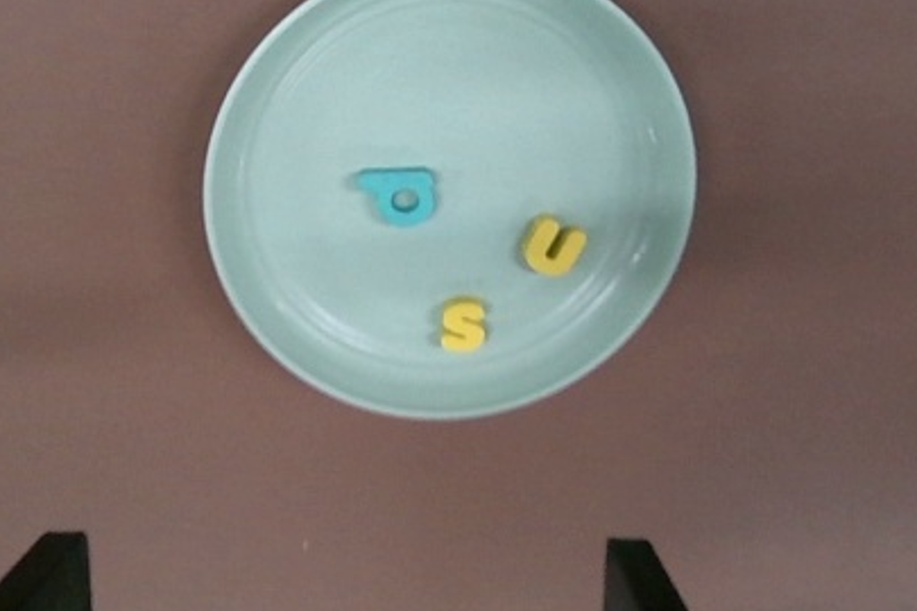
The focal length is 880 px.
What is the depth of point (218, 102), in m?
0.36
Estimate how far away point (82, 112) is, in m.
0.35
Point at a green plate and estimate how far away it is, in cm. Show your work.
Position in the image: (476, 71)
Endpoints: (204, 185), (693, 185)
Size in the image = 693 - 204 = 489 px
True size: about 19.8 cm
Depth = focal length * true size / size in the image = 880 * 19.8 / 489 = 35.6 cm
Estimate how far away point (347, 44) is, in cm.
34.5
